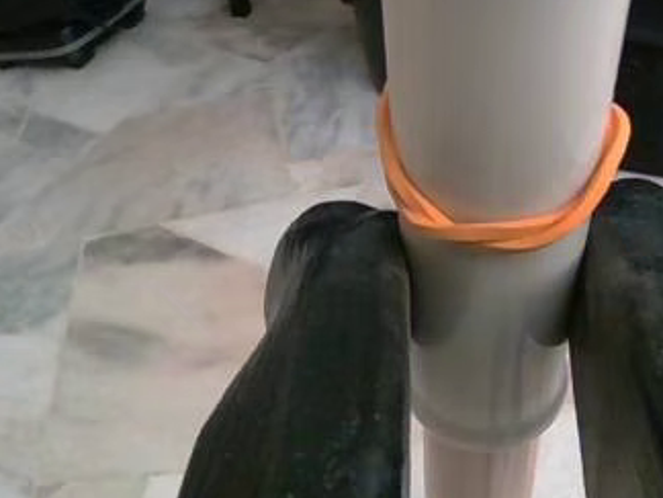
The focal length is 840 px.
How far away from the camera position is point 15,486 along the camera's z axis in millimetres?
1013

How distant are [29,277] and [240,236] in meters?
0.301

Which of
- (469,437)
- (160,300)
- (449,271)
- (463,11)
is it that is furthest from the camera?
(160,300)

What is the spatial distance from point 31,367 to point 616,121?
1.143 meters

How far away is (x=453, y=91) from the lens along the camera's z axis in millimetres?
69

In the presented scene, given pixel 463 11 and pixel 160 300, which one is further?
pixel 160 300

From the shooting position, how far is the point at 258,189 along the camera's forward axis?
4.334 feet

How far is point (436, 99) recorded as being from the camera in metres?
0.070

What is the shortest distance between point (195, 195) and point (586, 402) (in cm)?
127.4

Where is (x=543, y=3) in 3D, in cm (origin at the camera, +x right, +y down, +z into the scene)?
(1.6, -1.9, 6.1)

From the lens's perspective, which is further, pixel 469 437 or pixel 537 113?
pixel 469 437

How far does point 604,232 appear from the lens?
0.083 m

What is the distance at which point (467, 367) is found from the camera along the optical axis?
0.315 ft

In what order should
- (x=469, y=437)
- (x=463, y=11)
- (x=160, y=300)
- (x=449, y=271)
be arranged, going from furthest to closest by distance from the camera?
(x=160, y=300) → (x=469, y=437) → (x=449, y=271) → (x=463, y=11)

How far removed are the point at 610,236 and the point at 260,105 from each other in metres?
1.437

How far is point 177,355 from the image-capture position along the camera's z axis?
1107 mm

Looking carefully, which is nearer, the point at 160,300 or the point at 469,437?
the point at 469,437

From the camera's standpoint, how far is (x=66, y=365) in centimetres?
112.5

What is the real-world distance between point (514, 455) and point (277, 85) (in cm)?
145.5

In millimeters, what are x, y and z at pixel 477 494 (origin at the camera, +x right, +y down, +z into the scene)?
(21, 35, 120)

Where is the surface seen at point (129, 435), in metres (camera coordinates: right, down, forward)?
(-0.232, 0.216, 1.033)

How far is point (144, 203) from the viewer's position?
52.52 inches

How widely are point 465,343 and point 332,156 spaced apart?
126.7cm
